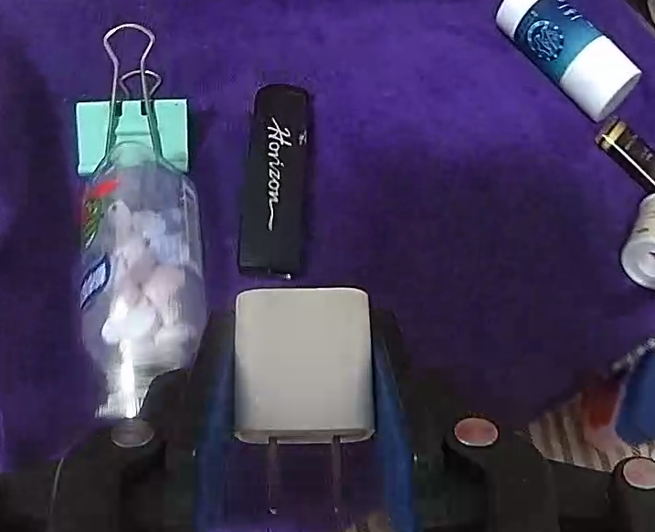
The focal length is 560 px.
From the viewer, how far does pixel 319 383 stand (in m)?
0.105

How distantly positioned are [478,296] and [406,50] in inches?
4.93

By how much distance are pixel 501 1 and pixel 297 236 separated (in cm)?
19.3

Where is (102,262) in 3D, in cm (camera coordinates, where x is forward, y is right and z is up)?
(14.6, -6.2, 0.0)

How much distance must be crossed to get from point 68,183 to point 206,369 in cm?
12.3

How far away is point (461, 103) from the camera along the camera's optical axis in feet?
0.795

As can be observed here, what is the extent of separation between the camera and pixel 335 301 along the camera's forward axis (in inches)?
4.34

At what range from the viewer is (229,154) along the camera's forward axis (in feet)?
0.682

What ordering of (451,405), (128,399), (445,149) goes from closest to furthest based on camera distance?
(451,405)
(128,399)
(445,149)

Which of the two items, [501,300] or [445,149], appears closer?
[501,300]

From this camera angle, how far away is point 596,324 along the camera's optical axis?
0.204 meters

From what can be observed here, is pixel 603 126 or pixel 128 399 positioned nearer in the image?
pixel 128 399

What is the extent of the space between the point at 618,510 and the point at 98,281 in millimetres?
133

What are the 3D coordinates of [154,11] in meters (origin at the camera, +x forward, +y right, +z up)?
(0.212, -0.073, 0.106)

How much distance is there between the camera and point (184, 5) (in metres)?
0.217

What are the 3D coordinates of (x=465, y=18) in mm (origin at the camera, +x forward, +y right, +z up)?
(270, 75, 128)

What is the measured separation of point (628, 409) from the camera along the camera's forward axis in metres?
0.163

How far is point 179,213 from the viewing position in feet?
0.552

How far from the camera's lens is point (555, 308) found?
205 mm

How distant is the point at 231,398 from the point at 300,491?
7.0cm

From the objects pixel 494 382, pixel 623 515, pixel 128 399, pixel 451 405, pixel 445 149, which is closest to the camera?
pixel 623 515

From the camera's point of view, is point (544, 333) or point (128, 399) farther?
point (544, 333)

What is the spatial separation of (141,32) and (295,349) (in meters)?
0.172
